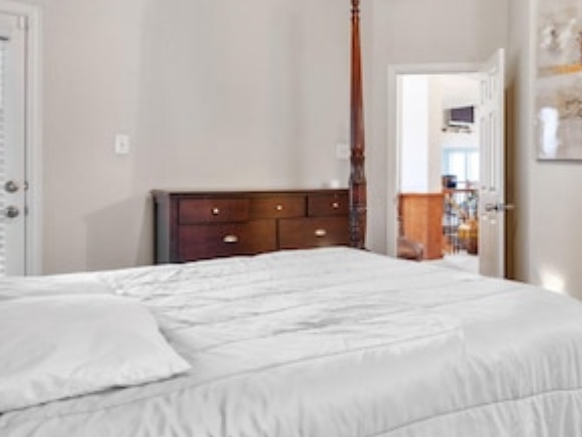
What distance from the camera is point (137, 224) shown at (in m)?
3.65

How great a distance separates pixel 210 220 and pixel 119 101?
0.92 metres

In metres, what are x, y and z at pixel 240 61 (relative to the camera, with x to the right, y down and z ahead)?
(-0.32, -1.09, 3.94)

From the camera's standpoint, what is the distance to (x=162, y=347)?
1.11 m

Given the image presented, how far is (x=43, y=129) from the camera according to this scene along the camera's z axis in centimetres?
337

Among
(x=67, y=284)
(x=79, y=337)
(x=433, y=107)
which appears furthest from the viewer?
(x=433, y=107)

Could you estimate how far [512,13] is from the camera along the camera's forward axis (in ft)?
13.0

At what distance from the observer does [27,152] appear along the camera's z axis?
333cm

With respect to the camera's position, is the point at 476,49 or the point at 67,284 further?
the point at 476,49

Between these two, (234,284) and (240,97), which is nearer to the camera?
(234,284)

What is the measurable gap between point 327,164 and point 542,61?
5.77ft

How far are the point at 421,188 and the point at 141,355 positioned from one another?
6522 mm

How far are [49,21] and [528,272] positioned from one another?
319 cm

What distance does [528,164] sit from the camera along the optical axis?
3450mm

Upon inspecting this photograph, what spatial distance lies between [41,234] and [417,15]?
3061 millimetres

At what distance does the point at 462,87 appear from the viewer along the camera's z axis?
9635 millimetres

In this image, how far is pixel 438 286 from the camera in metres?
1.72

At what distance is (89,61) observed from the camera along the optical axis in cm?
348

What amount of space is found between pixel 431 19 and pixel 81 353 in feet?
13.1

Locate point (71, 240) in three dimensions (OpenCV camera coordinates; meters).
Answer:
(-1.22, 0.11, 3.48)

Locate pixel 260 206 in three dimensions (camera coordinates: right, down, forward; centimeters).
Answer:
(-16, -8, 355)

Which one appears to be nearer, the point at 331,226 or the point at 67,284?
the point at 67,284

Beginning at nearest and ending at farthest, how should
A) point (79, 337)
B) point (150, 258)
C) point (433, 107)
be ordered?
1. point (79, 337)
2. point (150, 258)
3. point (433, 107)
